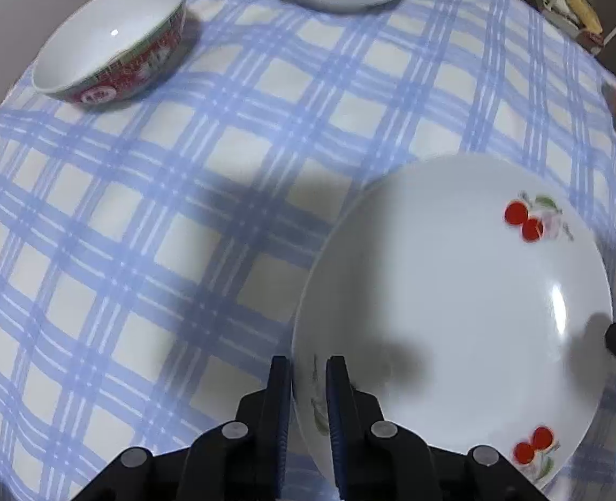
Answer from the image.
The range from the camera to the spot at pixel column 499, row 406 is 0.15 metres.
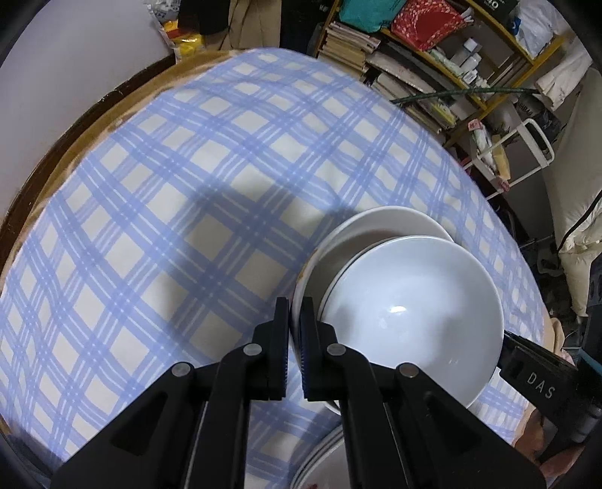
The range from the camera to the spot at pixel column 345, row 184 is 0.22 metres.
